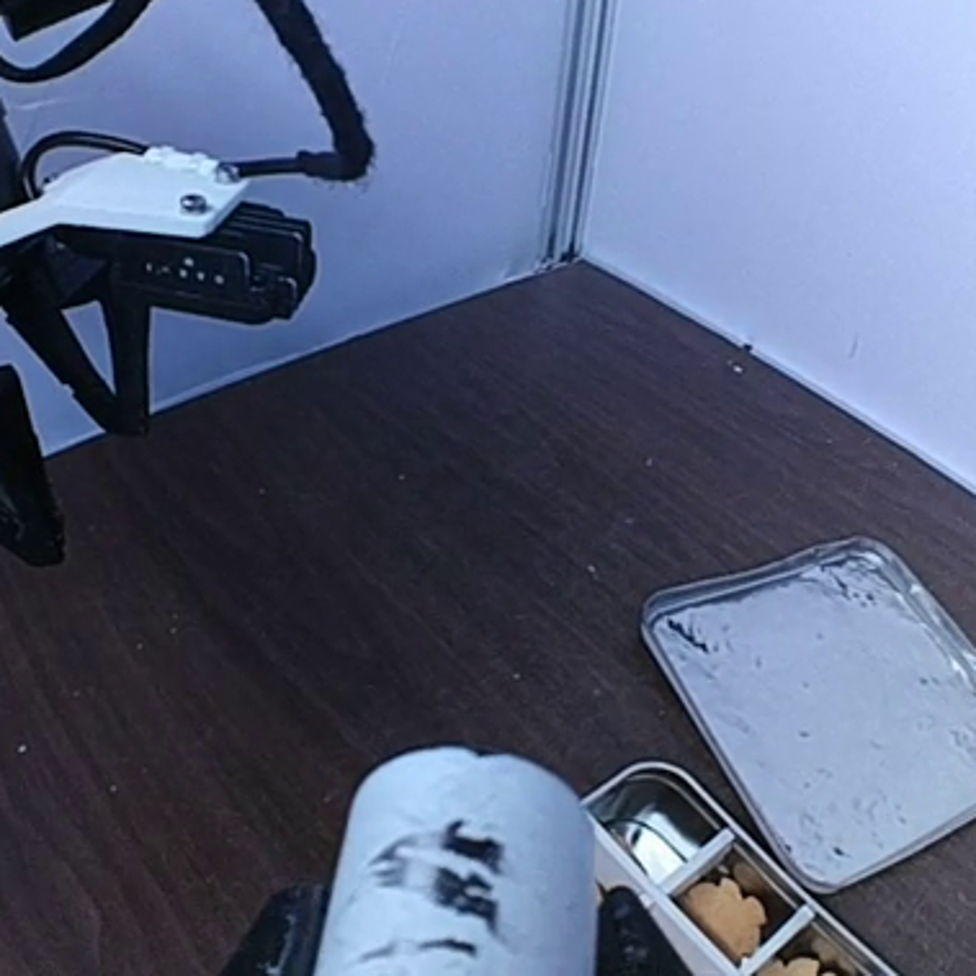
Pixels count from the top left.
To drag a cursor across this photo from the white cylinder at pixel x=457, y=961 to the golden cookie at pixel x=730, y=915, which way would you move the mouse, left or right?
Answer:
Right
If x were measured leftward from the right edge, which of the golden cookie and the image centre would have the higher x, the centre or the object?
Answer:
The centre
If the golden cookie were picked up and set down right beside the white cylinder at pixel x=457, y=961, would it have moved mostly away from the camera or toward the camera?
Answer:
Toward the camera
